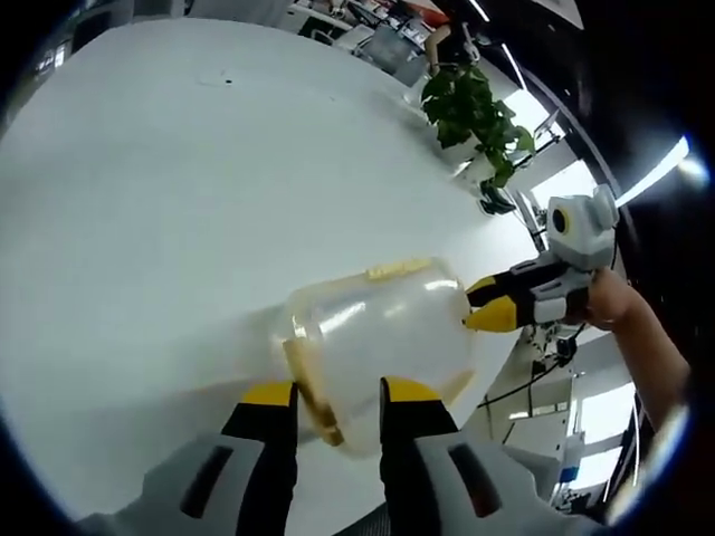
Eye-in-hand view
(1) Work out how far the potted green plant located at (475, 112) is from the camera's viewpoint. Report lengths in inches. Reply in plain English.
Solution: About 17.0 in.
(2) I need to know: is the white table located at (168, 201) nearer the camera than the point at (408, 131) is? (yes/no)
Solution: Yes.
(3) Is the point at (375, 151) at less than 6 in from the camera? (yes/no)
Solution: No.
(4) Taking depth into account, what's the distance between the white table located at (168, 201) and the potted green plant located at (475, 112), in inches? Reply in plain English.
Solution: Roughly 25.2 in.
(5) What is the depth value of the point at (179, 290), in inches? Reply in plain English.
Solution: I'd say 5.4 in.
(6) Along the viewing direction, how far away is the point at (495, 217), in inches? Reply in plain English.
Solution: Depth: 27.8 in.
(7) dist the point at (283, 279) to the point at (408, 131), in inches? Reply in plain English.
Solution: Roughly 21.1 in.
